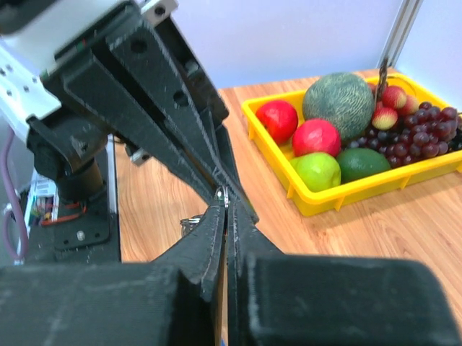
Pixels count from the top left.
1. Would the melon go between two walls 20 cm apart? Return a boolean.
true
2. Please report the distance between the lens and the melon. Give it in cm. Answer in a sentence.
The distance from the camera to the melon comes out to 49.6 cm.
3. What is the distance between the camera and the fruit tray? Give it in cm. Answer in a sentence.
Relative to the camera, the fruit tray sits at a depth of 40.7 cm.
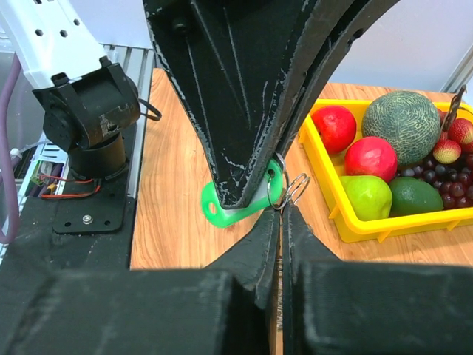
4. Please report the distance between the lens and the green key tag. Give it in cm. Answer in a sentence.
The distance from the camera to the green key tag comes out to 14.0 cm.
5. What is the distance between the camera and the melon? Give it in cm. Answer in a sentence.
Relative to the camera, the melon sits at a depth of 46.4 cm.
